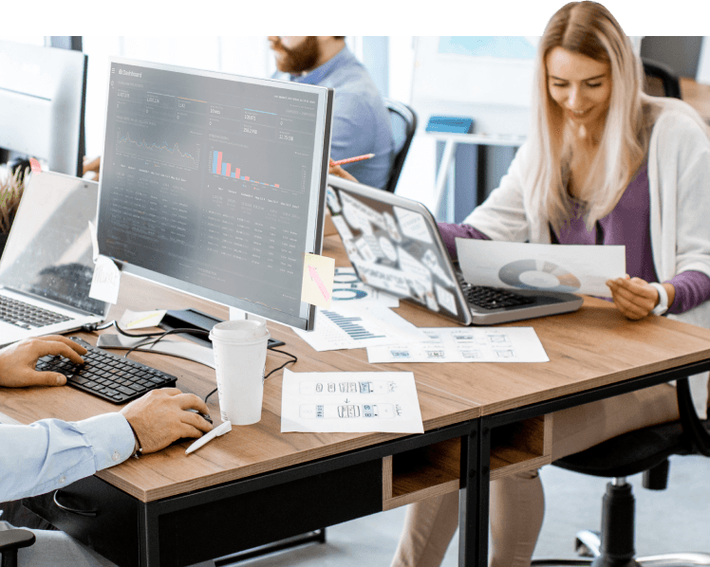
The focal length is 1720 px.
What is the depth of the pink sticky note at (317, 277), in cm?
250.4
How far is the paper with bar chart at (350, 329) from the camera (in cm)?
282.8
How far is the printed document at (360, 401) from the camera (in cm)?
247.8
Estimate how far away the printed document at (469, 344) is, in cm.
272.5
